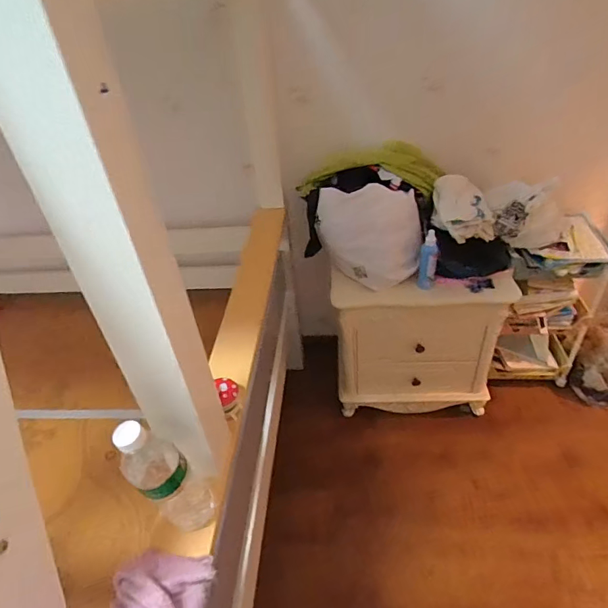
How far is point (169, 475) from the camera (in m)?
0.527
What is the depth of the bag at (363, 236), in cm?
125.2
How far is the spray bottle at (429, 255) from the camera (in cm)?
123.0
